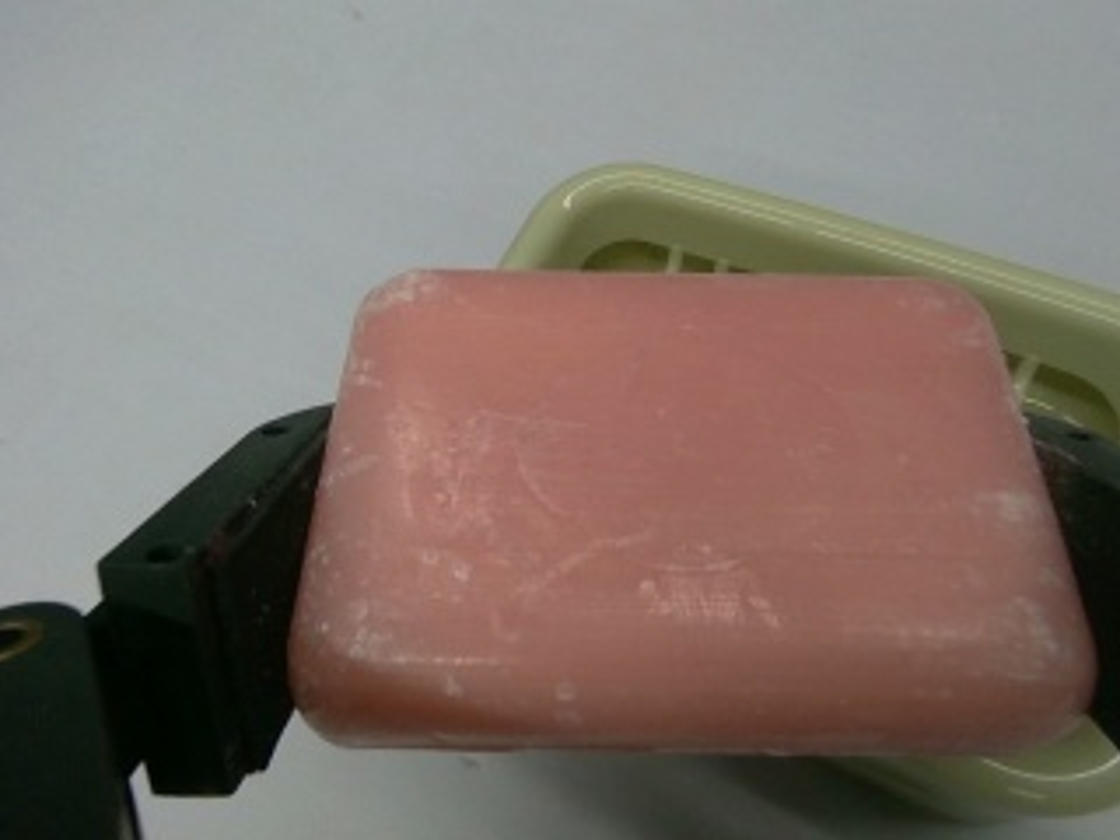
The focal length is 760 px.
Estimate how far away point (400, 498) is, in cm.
7.1
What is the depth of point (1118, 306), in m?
0.125
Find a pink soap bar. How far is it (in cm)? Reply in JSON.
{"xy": [687, 537], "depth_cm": 6.9}
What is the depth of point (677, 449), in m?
0.073
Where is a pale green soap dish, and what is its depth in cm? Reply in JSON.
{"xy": [1111, 369], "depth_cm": 12.7}
